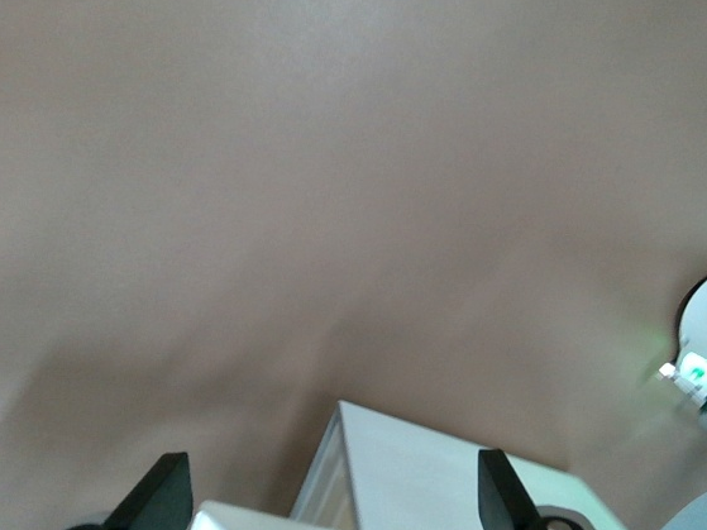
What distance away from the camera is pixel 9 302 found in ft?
1.712

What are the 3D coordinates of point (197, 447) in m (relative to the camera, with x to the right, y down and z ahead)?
(-0.186, 0.218, 0.581)

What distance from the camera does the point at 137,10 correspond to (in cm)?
47.6

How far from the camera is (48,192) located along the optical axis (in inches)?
19.81

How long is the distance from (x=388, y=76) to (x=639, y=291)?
1.326 feet

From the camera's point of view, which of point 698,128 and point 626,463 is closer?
point 698,128

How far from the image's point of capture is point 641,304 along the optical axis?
605 mm

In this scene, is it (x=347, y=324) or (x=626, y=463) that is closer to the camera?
(x=347, y=324)

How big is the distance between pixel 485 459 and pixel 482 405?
0.504 m

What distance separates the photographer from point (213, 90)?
499 mm

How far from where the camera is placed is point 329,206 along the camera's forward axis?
53.6 cm

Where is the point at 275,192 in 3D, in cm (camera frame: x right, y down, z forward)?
(-8.3, -7.7, 52.7)

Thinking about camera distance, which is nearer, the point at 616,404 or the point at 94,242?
the point at 94,242

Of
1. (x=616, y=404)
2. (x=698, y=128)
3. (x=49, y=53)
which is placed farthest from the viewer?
(x=616, y=404)

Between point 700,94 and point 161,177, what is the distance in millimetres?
605

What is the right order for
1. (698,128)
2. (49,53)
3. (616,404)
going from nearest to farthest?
(49,53) → (698,128) → (616,404)

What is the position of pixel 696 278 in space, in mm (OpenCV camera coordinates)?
(435, 18, 605)

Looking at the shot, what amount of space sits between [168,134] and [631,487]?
75.3 cm

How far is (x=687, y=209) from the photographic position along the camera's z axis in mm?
582

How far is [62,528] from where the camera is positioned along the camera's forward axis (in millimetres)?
586

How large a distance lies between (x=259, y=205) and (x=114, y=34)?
0.210m

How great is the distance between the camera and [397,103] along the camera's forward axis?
52.0 cm

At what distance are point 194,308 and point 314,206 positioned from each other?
0.571 feet
